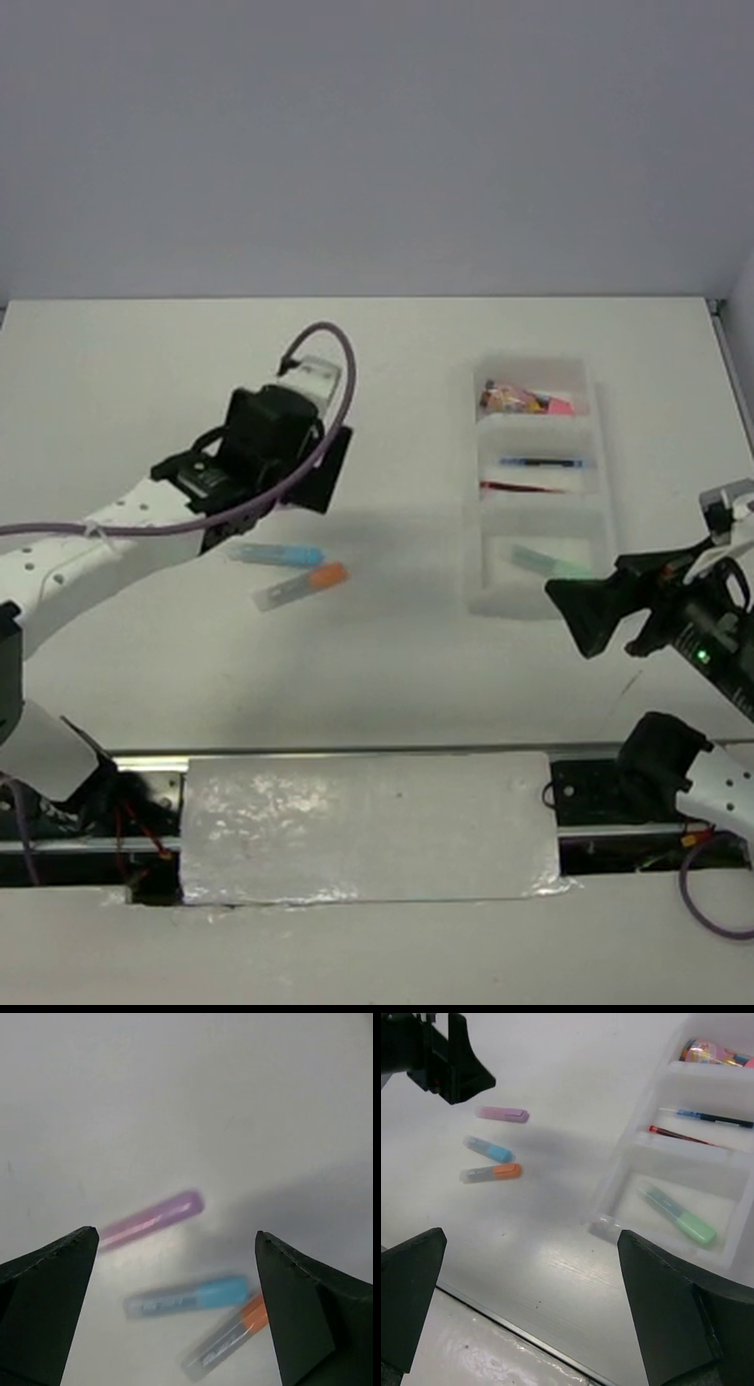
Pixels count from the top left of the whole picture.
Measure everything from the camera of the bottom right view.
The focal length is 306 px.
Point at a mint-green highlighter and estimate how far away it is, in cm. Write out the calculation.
Pixel: (678, 1217)
Opposite edges: (646, 1192), (712, 1241)
Span in the image = sqrt((712 - 646)**2 + (1241 - 1192)**2) = 82 px
Real span ~ 10.4 cm
Depth = focal length * real span / span in the image = 306 * 10.4 / 82 = 38.8 cm
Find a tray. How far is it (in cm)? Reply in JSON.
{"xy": [707, 1160], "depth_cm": 34.3}
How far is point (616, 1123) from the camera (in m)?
0.497
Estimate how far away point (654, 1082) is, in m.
0.441
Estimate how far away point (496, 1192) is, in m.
0.525
